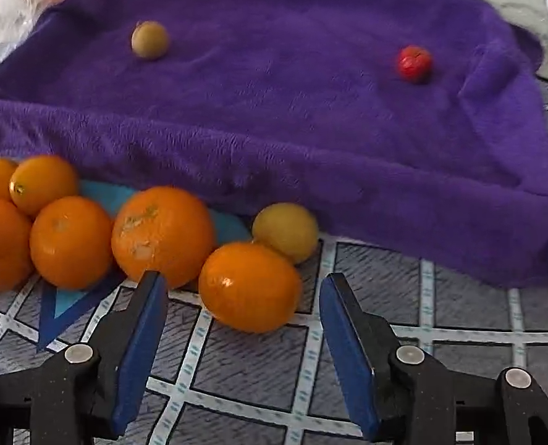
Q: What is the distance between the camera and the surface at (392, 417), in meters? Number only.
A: 0.068
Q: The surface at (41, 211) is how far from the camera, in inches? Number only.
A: 5.6
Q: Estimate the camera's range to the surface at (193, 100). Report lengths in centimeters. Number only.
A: 20.6
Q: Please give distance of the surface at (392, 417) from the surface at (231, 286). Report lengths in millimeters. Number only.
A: 73
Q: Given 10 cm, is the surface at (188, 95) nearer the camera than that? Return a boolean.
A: false
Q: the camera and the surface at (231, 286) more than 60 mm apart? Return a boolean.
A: true
